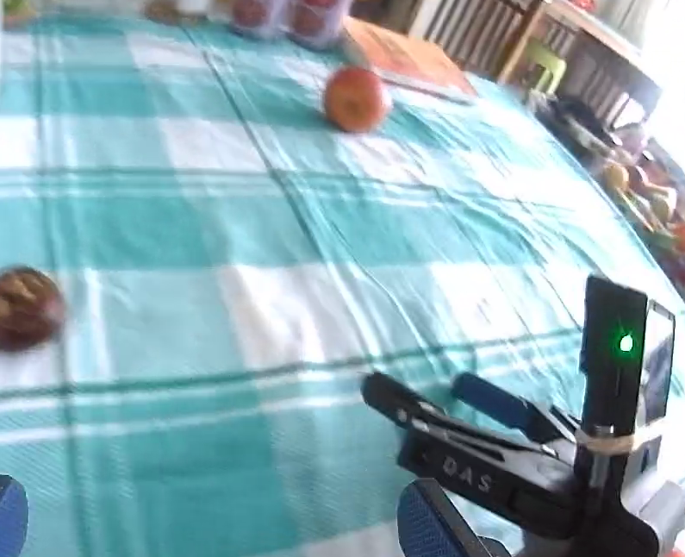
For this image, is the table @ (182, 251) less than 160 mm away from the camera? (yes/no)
No
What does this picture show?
It shows a checked cloth with a few round, fruit-like objects on it and a black gripper device reaching in from the lower right.
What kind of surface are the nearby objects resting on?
They are resting on a surface covered with a teal-and-white checked cloth.
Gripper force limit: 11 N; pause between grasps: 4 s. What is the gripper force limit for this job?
The gripper force limit is 11 N.
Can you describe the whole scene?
A teal-and-white checked cloth fills most of the view, with a round reddish-orange fruit near the top and a dark reddish-brown round object at the left edge. A black gripper device with a glowing green light is at the lower right. In the background are an orange flat object, some containers, a light green stool and a pile of assorted items on the right.
